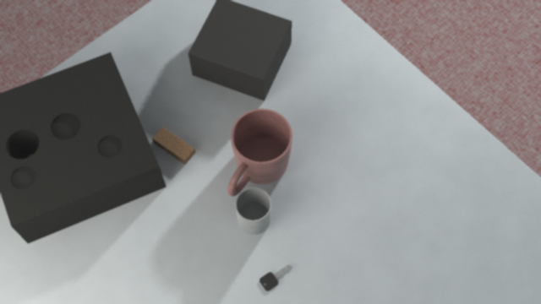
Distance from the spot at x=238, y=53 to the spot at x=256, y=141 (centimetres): 12
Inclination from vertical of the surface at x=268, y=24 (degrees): 90
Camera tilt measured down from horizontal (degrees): 65
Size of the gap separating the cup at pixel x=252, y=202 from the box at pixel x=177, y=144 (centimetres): 10
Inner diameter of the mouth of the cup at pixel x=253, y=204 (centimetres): 4
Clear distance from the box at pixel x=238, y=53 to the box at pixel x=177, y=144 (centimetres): 10
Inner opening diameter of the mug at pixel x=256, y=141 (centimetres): 7
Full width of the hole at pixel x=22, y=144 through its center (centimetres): 4
